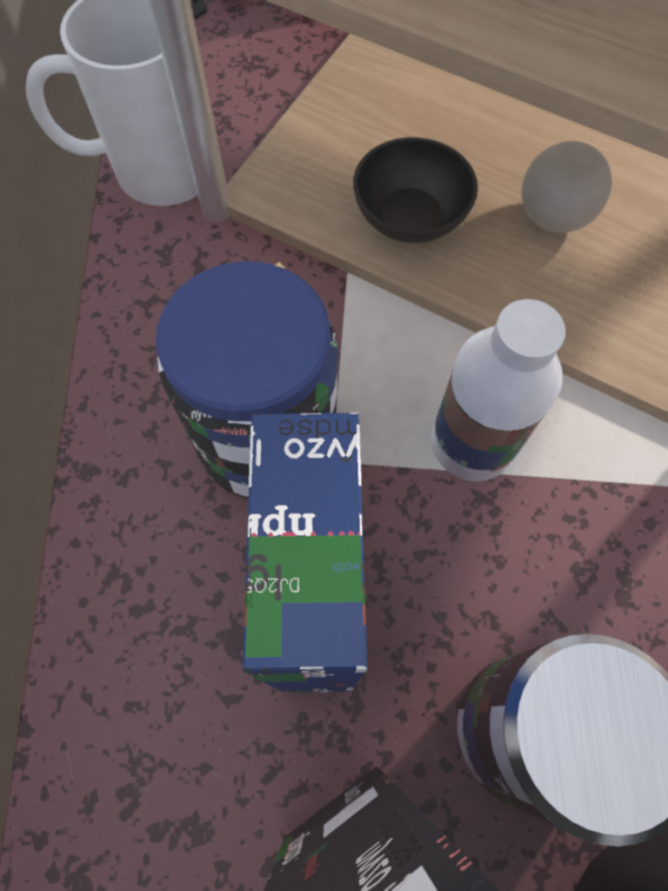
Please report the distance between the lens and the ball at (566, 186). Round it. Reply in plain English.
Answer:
The distance between the camera and the ball at (566, 186) comes out to 41 centimeters.
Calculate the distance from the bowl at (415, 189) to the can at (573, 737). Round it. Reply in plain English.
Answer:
The Euclidean distance from the bowl at (415, 189) to the can at (573, 737) measures 37 centimeters.
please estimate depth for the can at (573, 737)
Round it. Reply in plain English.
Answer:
Looking through the camera, the can at (573, 737) is about 25 centimeters away.
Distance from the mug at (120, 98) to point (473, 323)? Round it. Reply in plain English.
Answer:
The direct distance between point (473, 323) and the mug at (120, 98) works out to 26 centimeters.
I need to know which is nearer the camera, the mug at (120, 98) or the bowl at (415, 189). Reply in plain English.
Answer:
Checking the mug at (120, 98) against the bowl at (415, 189), the one with less depth is the mug.
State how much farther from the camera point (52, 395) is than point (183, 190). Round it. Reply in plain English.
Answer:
Seen from the camera, point (52, 395) lies further off than point (183, 190) by about 25 centimeters.
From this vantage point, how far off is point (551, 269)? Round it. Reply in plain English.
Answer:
In camera coordinates, point (551, 269) has a depth of 45 centimeters.
